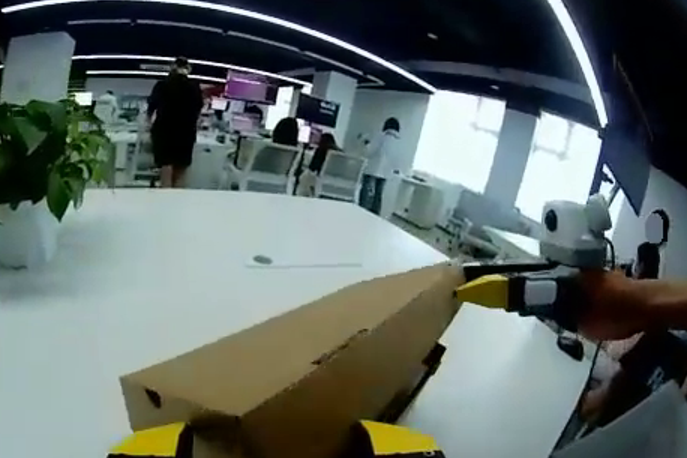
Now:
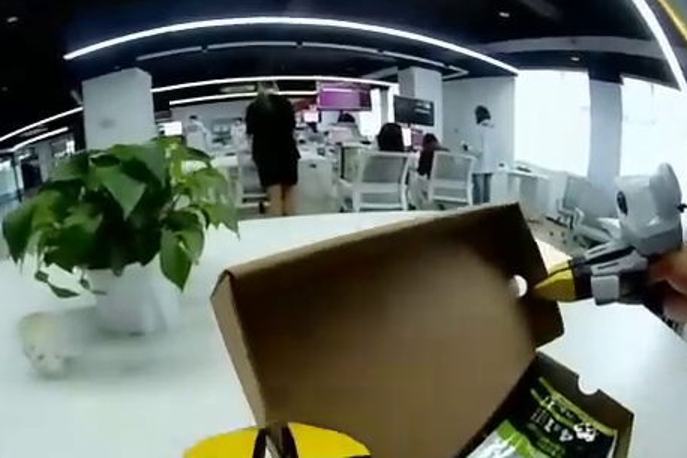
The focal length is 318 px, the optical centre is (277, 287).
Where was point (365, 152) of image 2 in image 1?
[259, 142]
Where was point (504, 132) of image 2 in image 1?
[408, 144]
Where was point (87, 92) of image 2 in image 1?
[12, 50]
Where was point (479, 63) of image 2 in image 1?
[397, 77]
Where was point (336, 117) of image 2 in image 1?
[242, 107]
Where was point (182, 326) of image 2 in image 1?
[58, 263]
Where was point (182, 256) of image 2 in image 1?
[64, 195]
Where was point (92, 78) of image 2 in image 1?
[20, 36]
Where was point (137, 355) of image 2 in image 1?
[19, 282]
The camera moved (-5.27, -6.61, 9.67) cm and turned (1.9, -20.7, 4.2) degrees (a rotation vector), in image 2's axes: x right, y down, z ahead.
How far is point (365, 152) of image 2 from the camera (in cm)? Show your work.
Same point in image 1: (259, 142)
Lens distortion: too large to triangulate
Depth by eye ≈ 228.8 cm
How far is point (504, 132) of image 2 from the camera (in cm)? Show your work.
Same point in image 1: (408, 144)
Lens distortion: too large to triangulate
Depth by eye ≈ 421.0 cm
